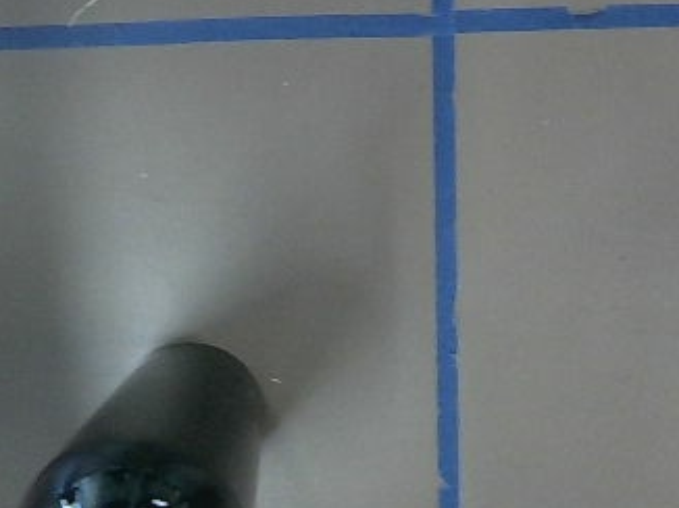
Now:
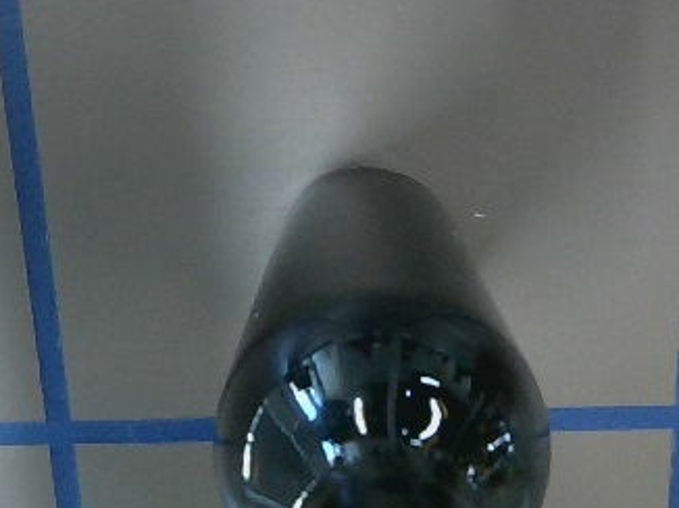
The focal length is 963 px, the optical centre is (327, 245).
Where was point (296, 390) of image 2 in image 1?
[65, 505]
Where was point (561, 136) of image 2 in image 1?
[336, 320]
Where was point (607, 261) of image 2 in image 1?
[377, 417]
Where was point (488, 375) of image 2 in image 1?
[203, 501]
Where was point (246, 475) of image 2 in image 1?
out of view
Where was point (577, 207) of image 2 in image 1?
[352, 374]
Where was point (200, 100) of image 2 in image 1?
[58, 290]
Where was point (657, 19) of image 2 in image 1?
[403, 234]
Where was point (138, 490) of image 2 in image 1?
out of view
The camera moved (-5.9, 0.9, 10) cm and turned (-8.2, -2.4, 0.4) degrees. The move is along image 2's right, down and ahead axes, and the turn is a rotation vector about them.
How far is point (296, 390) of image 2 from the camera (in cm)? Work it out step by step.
Same point in image 1: (65, 505)
Lens distortion: small
With the camera's turn undone = (65, 505) rotated by (8.2, 2.4, -0.4) degrees = (116, 361)
Disparity in x = 116 − 296 = -180 px
Pixels from centre = 116 − 327 = -211 px
Depth = (focal length × move right − pixels from centre × move ahead) ÷ disparity = (963 × (-5.9) − (-211) × 10) ÷ (-180) = (-5681.7 − (-2110)) ÷ (-180) = -3571.7 ÷ (-180) = 19.8 cm
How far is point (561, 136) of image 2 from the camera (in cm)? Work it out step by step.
Same point in image 1: (336, 320)
Lens distortion: small
With the camera's turn undone = (336, 320) rotated by (8.2, 2.4, -0.4) degrees = (376, 182)
Disparity in x = 376 − 561 = -185 px
Pixels from centre = 376 − 327 = 49 px
Depth = (focal length × move right − pixels from centre × move ahead) ÷ disparity = (963 × (-5.9) − 49 × 10) ÷ (-185) = (-5681.7 − 490) ÷ (-185) = -6171.7 ÷ (-185) = 33.4 cm
